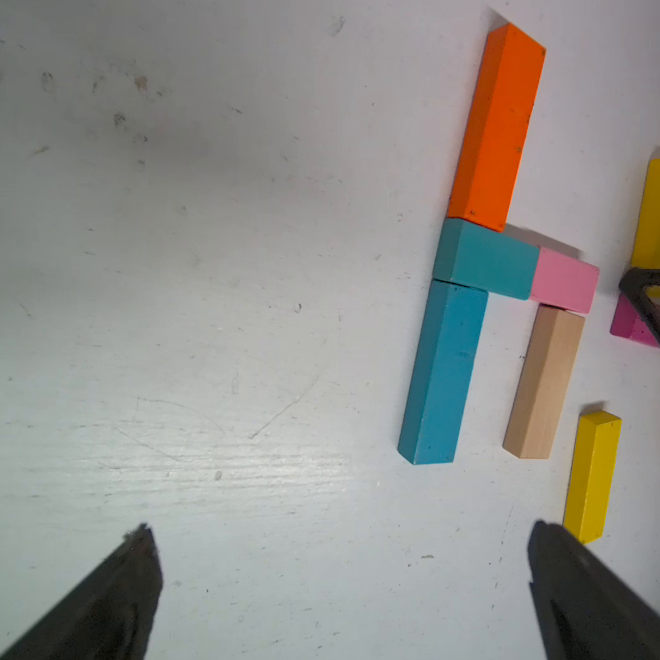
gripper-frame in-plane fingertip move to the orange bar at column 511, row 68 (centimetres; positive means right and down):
[7.7, -9.3]
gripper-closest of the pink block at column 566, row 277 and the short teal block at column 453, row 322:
short teal block
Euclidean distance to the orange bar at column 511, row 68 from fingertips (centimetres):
20.8
